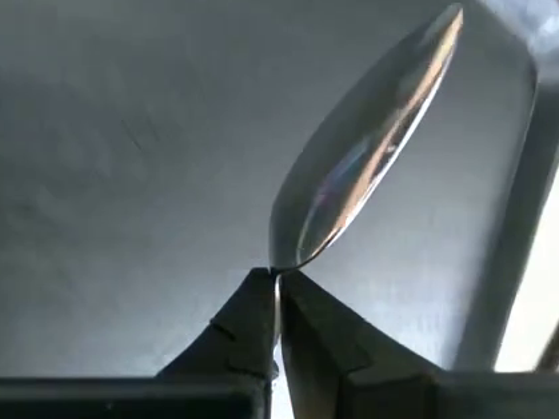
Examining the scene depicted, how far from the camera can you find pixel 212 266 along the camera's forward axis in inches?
7.36

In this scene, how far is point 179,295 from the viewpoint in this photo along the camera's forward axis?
17.8cm

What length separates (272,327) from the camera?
7.7cm

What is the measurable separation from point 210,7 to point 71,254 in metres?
0.106

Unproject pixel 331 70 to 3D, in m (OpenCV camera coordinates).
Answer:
(0.024, -0.067, 0.212)

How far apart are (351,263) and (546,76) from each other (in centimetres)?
22.9

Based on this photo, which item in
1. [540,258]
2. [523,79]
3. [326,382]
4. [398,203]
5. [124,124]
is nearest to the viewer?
[326,382]

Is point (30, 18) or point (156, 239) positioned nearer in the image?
point (30, 18)

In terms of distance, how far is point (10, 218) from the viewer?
0.131 meters

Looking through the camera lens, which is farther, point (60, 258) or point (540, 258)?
point (540, 258)

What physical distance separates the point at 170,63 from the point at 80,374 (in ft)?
0.399

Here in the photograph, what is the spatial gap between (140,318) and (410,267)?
18.5 centimetres

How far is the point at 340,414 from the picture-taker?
6.2 centimetres

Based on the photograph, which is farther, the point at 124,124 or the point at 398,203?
the point at 398,203

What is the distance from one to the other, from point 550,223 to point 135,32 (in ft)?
1.395

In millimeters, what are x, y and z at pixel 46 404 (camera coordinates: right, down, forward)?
(-19, 16, 32)

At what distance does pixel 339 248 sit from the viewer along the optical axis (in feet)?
0.788

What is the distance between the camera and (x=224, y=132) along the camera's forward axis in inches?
7.02

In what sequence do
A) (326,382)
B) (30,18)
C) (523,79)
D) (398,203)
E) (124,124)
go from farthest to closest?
1. (523,79)
2. (398,203)
3. (124,124)
4. (30,18)
5. (326,382)

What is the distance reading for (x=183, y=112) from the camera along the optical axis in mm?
165

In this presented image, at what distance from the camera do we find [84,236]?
14.8 cm

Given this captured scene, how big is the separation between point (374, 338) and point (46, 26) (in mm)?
131

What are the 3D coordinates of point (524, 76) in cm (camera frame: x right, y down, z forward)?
(18.2, -9.9, 34.0)
